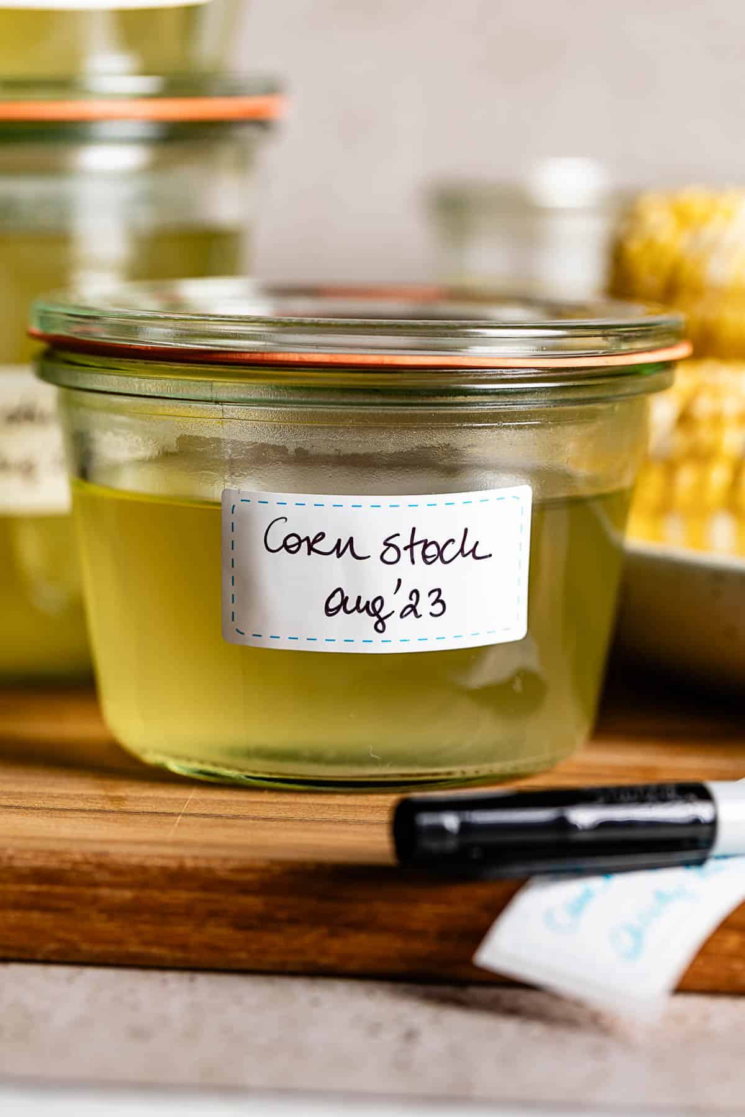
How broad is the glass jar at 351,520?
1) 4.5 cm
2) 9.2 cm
2

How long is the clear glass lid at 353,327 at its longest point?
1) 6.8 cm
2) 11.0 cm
2

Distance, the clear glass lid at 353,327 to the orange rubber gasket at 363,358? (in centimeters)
1.9 cm.

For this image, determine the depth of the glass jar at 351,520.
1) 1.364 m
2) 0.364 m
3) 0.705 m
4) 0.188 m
2

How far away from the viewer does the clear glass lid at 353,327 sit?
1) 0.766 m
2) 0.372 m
2

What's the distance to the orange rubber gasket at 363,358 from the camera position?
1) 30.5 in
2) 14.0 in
2

